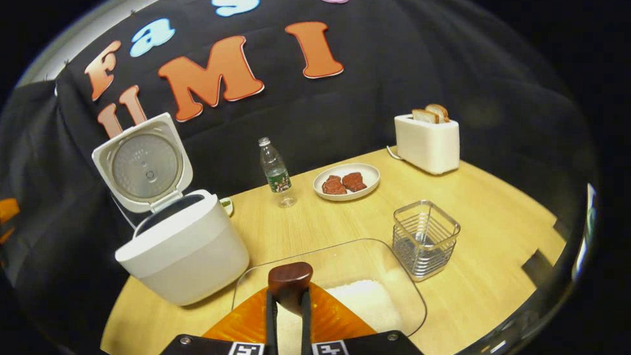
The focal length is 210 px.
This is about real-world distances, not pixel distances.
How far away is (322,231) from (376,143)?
55.0 centimetres

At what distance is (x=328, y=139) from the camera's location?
2.622ft

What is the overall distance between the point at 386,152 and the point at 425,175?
10.58 inches

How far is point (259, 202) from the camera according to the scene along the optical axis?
0.677 m

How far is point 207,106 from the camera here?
653mm

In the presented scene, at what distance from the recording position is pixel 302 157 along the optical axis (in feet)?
2.660

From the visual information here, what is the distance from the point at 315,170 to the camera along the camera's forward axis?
0.803 m

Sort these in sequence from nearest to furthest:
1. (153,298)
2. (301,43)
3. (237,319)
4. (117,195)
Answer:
(237,319) → (153,298) → (117,195) → (301,43)

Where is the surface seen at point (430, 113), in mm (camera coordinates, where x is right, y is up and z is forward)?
(324, 205, 482)

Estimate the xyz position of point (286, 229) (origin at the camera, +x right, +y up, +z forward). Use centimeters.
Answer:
(-6.9, -14.4, 48.9)

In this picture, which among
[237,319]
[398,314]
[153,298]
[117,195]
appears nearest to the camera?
[237,319]

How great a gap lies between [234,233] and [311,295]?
10.38 inches

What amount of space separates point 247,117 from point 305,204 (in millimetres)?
425

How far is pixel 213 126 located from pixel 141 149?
13.74 inches

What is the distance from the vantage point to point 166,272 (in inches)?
9.36

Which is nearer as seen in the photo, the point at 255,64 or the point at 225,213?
the point at 225,213

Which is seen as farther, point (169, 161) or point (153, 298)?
point (169, 161)

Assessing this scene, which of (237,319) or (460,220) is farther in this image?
(460,220)

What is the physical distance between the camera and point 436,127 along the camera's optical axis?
453mm

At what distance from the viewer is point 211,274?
291mm

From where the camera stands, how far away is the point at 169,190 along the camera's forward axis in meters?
0.458

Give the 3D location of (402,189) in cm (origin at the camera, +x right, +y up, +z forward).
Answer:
(23.4, -3.1, 51.6)

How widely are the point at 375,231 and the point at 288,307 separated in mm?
318
